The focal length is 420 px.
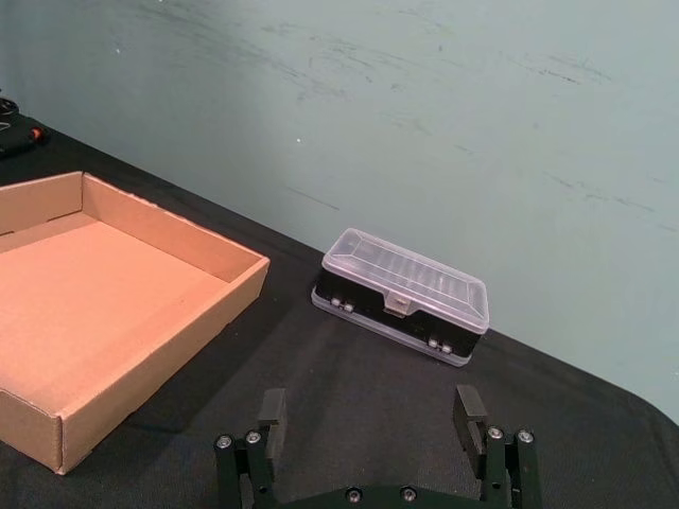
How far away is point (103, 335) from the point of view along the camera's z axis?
27.4 centimetres

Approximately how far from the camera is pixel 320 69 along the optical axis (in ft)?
2.202

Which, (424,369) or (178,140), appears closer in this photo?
(424,369)

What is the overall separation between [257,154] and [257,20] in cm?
21.7

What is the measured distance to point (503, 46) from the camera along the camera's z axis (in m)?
0.575

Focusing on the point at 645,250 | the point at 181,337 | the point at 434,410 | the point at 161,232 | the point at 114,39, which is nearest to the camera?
the point at 181,337

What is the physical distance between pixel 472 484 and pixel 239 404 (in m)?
0.159

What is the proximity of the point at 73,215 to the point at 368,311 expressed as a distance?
28.5 centimetres

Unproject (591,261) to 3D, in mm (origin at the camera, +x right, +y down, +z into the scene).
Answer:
(385, 9, 631)

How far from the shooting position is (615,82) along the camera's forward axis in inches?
21.46

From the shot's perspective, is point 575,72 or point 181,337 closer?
point 181,337

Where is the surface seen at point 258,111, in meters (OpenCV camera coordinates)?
(-0.141, -0.253, 0.733)

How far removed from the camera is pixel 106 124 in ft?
2.826

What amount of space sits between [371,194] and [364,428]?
491mm

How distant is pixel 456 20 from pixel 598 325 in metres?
0.512

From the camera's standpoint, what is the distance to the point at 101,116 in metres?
0.858

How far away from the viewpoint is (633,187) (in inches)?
22.76

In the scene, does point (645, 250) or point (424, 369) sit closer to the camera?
point (424, 369)

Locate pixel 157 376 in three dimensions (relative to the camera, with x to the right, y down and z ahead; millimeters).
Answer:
(-107, 72, 245)

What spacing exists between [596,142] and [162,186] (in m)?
0.578

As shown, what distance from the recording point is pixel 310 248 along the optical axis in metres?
0.476

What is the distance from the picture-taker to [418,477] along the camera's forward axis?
0.259m

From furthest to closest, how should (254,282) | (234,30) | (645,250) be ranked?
(234,30) > (645,250) > (254,282)
